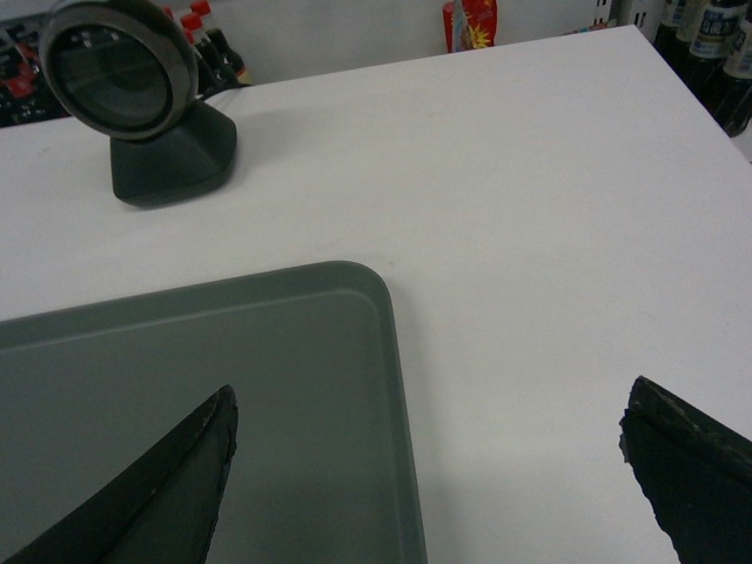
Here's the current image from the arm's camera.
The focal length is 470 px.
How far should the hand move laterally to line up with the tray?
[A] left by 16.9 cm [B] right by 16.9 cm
[A]
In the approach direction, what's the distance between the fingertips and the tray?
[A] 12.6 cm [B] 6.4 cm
[A]
